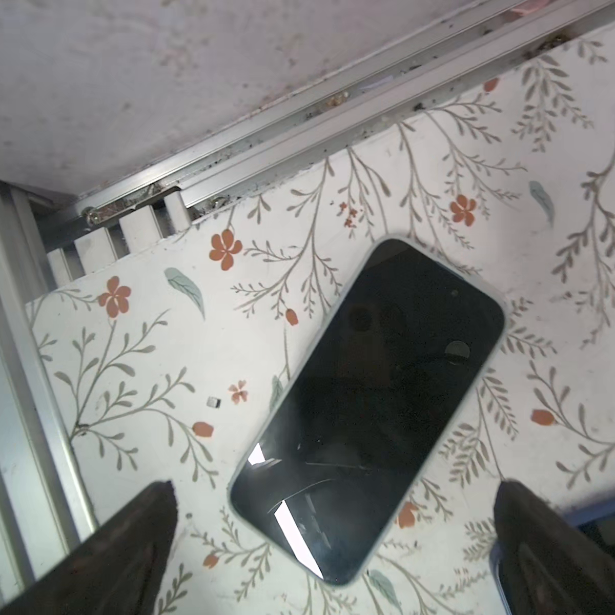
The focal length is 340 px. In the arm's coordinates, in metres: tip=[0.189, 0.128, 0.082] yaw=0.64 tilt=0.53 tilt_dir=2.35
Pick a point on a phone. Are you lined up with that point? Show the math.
Phone: at (331, 466)
Going straight down, the gripper lands at: (343, 430)
Error right in the image ≈ -0.006 m
Error up in the image ≈ -0.016 m
Image right, in the arm's axes = (cos(yaw), sin(yaw)) = (cos(0.64), sin(0.64)) = (0.802, 0.597)
Image up, in the arm's axes = (-sin(yaw), cos(yaw)) = (-0.597, 0.802)
Move = error right * image right + error up * image up = -0.006 * (0.802, 0.597) + (-0.016) * (-0.597, 0.802) = (0.005, -0.016) m
Goal = tip + move = (0.189, 0.128) + (0.005, -0.016) = (0.194, 0.112) m
Length of the move = sqrt(0.005^2 + (-0.016)^2) = 0.017 m
Lined up (within 0.02 m)? 0.017 < 0.02, so yes
